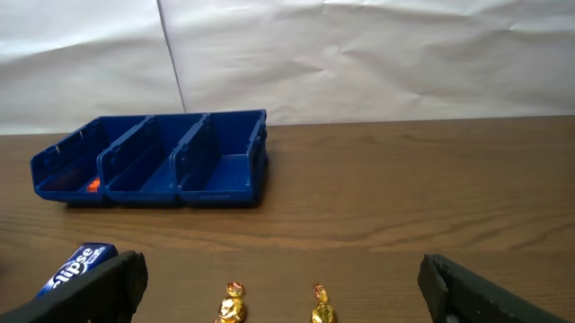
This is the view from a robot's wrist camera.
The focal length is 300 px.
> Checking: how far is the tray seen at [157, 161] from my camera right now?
Its depth is about 0.473 m.
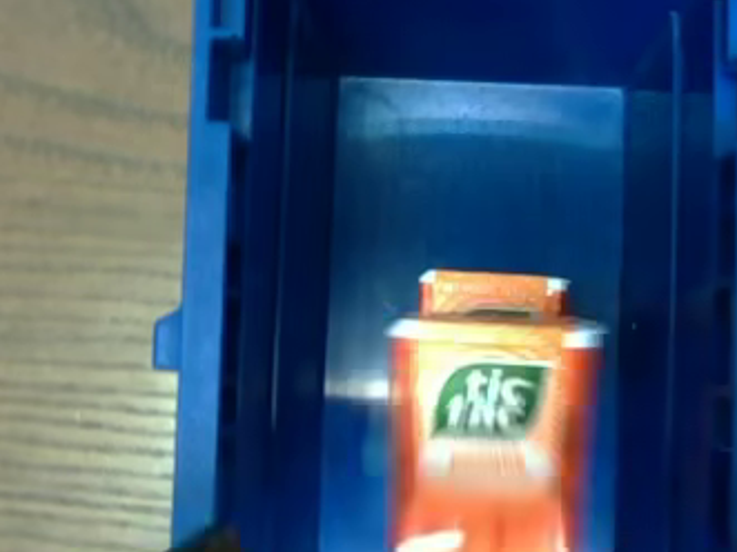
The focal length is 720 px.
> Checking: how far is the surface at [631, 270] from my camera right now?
Its depth is about 0.186 m.
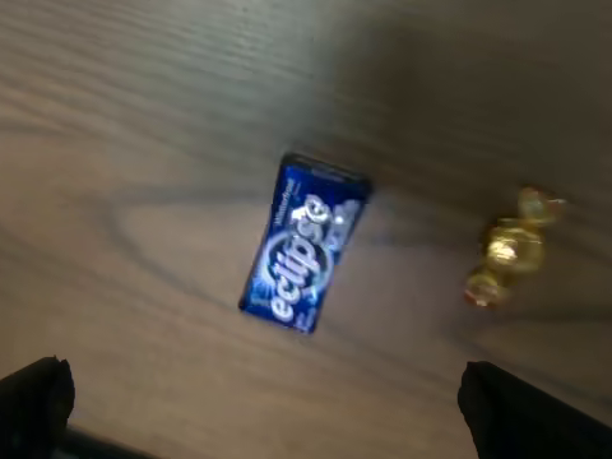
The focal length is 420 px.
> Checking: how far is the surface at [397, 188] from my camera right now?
Its depth is about 0.191 m.
